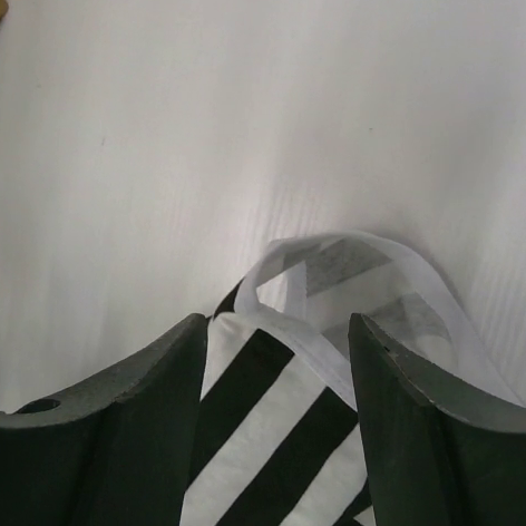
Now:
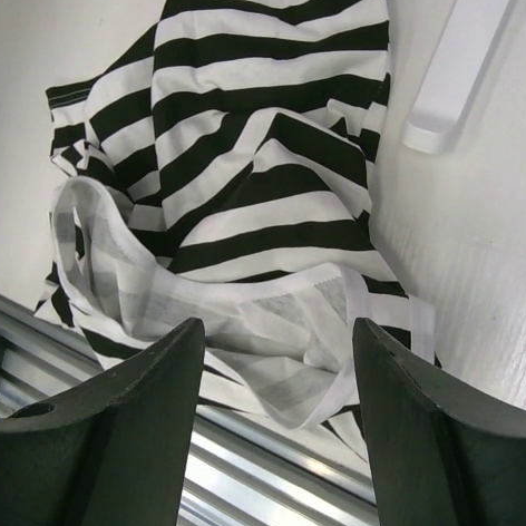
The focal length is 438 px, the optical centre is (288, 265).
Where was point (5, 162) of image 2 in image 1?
[9, 302]
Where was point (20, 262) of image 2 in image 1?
hidden
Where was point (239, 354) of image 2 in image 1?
out of view
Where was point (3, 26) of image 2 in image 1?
[0, 137]
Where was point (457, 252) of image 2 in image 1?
out of view
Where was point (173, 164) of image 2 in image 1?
hidden
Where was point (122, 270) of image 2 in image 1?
out of view
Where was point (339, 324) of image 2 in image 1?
out of view
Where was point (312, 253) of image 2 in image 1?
out of view
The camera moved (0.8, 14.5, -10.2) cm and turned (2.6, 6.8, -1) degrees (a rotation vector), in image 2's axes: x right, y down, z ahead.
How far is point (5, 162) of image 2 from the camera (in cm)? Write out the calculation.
Same point in image 1: (9, 302)
Lens distortion: small
Corrected for the turn = (9, 302) rotated by (-2.6, -6.8, 1) degrees = (-73, 321)
Shift in y = 321 - 162 = 159 px
Pixels from centre = 321 - 265 = 56 px
Depth = (focal length * move down - pixels from centre * move ahead) / shift = (438 * 14.5 - 56 * (-10.2)) / 159 = (6351 - (-571.2)) / 159 = 6922.2 / 159 = 43.5 cm
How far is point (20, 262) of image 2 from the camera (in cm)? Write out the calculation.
Same point in image 1: hidden, so can't triangulate
Depth: about 42.1 cm
